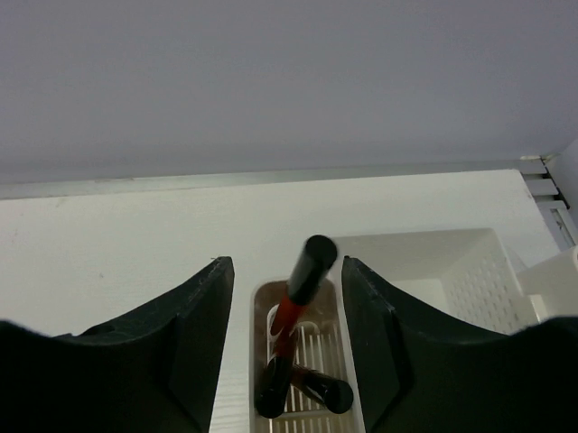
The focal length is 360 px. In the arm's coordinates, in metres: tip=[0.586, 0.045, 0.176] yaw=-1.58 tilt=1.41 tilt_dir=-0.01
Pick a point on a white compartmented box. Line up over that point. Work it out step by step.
White compartmented box: pixel (458, 271)
Spot straight below the gripper: (285, 295)
Error right in the picture: about 0.141 m
Error up in the picture: about 0.052 m
Picture right, in the arm's axes = (cos(yaw), sin(yaw)) = (cos(-1.58), sin(-1.58)) = (-0.009, -1.000)
Picture up, in the arm's axes = (-sin(yaw), cos(yaw)) = (1.000, -0.009)
Move = error right * picture right + error up * picture up = 0.141 * (-0.009, -1.000) + 0.052 * (1.000, -0.009) = (0.051, -0.141) m
Goal = tip + move = (0.586, 0.045) + (0.051, -0.141) = (0.637, -0.096) m
Length of the move = sqrt(0.051^2 + (-0.141)^2) = 0.150 m
Lined up before the move (within 0.02 m)? 0.150 >= 0.02, so no
